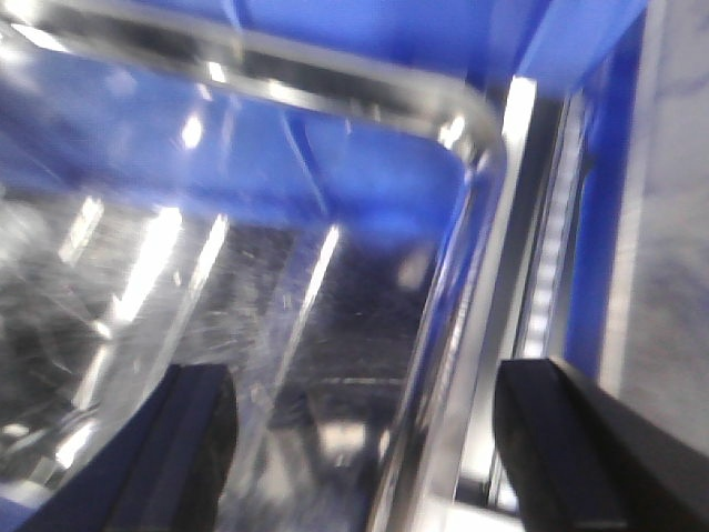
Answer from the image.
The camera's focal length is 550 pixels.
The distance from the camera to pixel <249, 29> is 23.4 cm.
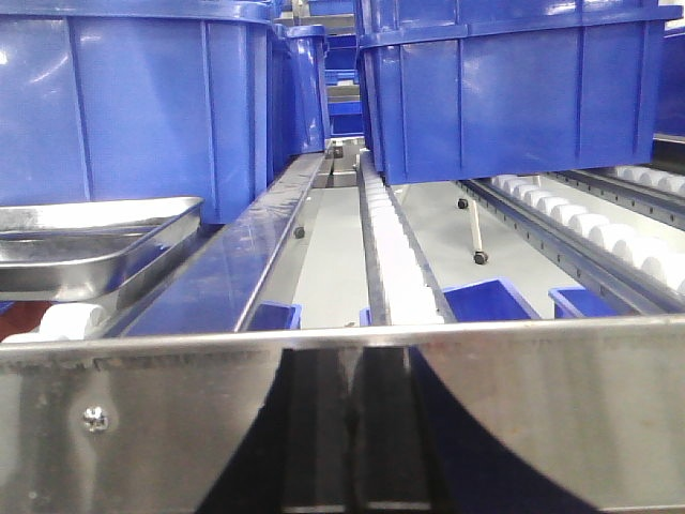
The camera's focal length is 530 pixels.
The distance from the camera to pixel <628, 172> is 63.7 cm.
